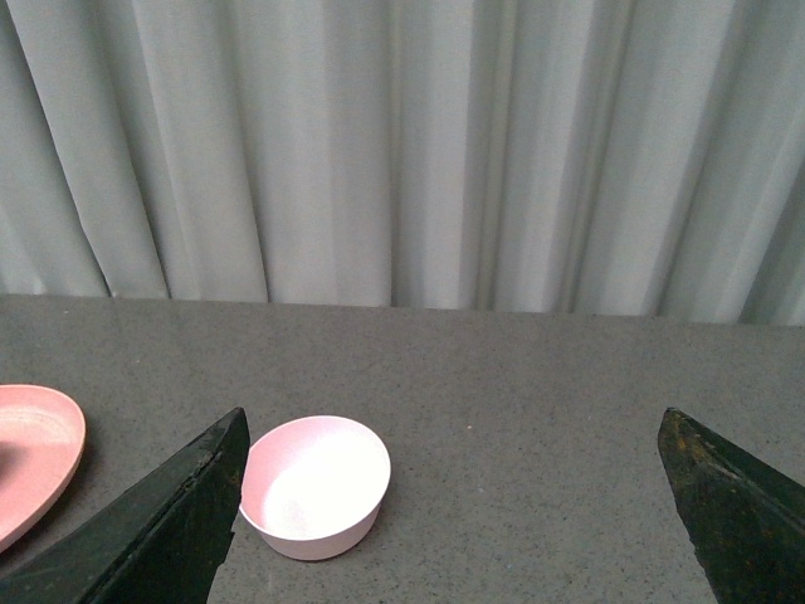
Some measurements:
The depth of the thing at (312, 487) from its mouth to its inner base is 0.047 meters.
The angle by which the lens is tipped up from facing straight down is 60 deg.
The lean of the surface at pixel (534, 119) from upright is 1 deg.
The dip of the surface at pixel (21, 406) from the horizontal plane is 36 deg.
